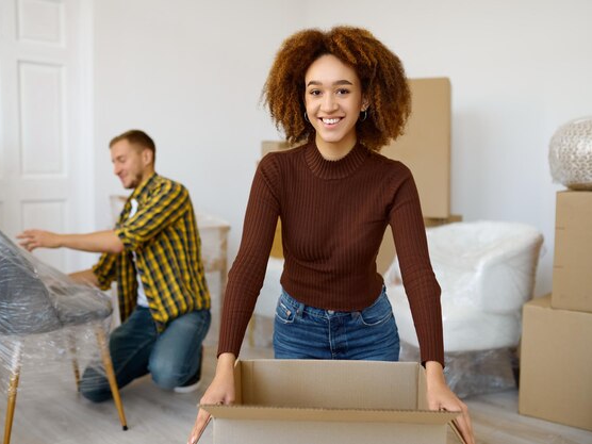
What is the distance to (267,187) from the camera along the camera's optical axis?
1.21m

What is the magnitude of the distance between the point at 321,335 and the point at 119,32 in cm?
261

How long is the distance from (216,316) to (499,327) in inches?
57.1

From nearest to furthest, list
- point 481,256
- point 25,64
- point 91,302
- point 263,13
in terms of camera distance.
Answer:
1. point 91,302
2. point 481,256
3. point 25,64
4. point 263,13

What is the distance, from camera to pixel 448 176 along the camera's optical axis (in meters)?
3.06

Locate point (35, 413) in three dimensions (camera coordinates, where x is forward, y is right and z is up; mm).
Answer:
(2368, -926, -682)

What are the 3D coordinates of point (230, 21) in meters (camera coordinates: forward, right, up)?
(3.96, -0.39, 1.19)

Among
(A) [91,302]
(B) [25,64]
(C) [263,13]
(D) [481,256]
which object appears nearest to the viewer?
(A) [91,302]

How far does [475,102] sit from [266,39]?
1.40m

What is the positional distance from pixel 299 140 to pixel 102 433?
1406 millimetres

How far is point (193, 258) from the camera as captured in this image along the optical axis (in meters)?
2.49

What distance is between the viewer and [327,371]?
1007mm

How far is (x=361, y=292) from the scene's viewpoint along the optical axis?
1.29m

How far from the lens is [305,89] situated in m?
1.23

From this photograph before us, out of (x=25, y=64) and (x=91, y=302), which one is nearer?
(x=91, y=302)

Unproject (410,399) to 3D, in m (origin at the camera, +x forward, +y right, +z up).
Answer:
(1.02, 0.17, -0.27)

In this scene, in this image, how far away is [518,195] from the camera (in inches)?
134

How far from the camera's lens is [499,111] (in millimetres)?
3422

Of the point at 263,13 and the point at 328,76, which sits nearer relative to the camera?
the point at 328,76

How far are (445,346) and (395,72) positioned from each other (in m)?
1.50

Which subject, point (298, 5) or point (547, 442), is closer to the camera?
point (547, 442)

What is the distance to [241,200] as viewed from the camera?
13.5 feet

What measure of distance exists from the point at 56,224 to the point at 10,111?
59cm
